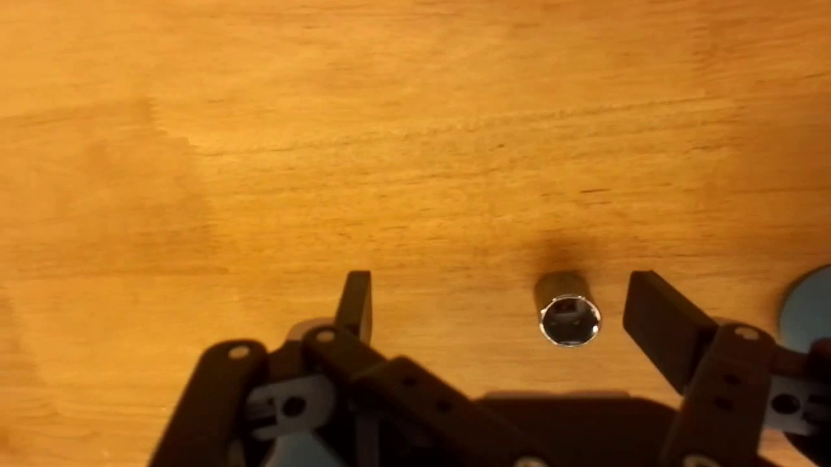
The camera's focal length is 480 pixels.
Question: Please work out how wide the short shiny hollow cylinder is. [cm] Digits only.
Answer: 2.4

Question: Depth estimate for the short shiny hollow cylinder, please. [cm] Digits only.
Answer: 21.3

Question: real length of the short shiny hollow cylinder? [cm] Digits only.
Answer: 3.7

